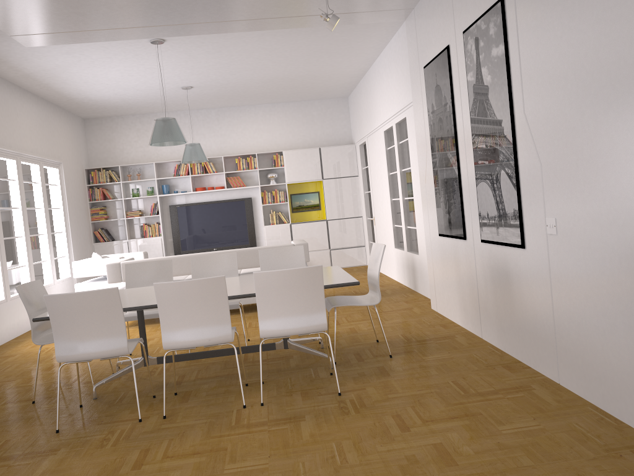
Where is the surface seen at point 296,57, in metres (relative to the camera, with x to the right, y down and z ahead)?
(-0.30, -2.46, 8.01)

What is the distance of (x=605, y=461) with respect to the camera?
2.58 meters

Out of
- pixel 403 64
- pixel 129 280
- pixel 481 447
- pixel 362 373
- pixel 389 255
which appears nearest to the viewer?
pixel 481 447

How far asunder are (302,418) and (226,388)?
966mm

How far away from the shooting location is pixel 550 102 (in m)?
3.38

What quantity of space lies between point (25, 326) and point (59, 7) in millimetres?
4508

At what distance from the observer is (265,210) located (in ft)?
37.1

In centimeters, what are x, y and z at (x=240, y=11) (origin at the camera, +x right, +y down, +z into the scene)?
(-76, -214, 547)

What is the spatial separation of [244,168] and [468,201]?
6784mm

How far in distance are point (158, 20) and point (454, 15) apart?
2890 millimetres

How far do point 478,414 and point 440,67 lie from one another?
328cm

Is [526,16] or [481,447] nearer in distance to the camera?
[481,447]

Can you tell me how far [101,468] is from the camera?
3.05 m

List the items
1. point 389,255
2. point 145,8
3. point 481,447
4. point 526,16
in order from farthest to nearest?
point 389,255 → point 145,8 → point 526,16 → point 481,447

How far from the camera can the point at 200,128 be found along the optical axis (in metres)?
11.2

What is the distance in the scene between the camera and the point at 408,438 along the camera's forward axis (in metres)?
3.04

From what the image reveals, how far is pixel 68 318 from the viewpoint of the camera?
3623mm

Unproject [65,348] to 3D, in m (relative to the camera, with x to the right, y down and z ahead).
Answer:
(-1.68, 0.81, 3.65)

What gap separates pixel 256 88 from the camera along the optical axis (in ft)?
32.2

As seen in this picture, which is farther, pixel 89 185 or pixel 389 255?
pixel 89 185

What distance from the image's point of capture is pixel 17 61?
6.90 meters

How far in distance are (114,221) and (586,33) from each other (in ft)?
32.2

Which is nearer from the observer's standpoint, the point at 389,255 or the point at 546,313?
the point at 546,313
